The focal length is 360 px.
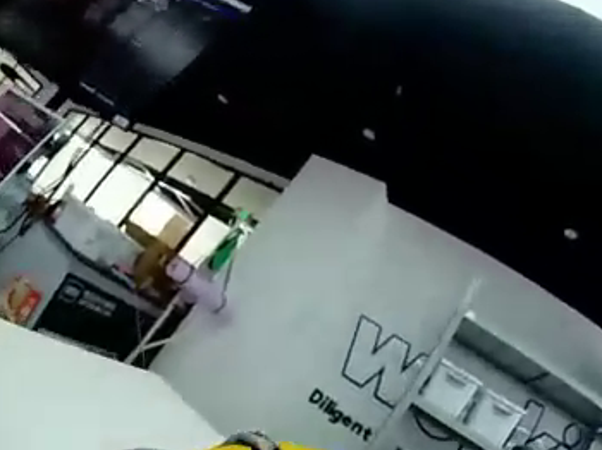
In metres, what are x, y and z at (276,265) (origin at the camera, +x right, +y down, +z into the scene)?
(-0.194, 0.317, 2.845)

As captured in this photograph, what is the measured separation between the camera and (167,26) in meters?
0.599

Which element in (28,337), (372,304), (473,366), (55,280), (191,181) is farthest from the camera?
(191,181)

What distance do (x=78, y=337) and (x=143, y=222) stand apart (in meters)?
2.405

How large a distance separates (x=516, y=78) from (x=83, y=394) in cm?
237.0

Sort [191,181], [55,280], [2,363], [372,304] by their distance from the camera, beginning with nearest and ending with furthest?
[2,363] < [55,280] < [372,304] < [191,181]

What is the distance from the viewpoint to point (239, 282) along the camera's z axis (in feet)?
9.184

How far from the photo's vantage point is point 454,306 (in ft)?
8.251

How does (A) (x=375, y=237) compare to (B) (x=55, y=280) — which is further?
(A) (x=375, y=237)

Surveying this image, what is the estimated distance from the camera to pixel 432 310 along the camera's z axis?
8.326ft

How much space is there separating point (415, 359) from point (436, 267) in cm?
72.9

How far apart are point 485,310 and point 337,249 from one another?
125.5 centimetres

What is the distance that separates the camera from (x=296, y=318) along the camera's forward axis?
8.684 feet

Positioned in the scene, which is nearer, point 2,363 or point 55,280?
point 2,363

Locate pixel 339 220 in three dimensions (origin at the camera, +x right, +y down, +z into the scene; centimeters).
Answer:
(31.4, -3.8, 295.7)

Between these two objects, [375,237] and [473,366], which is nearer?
[473,366]

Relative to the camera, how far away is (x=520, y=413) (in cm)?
152.2

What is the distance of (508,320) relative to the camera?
7.804ft

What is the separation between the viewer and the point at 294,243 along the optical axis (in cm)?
291.3

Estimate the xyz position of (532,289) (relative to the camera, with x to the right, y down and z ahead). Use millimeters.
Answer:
(1854, 427, 2448)

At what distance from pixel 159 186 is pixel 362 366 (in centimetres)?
345.0

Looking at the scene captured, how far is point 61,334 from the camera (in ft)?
6.197

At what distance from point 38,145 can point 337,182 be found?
270.6 centimetres
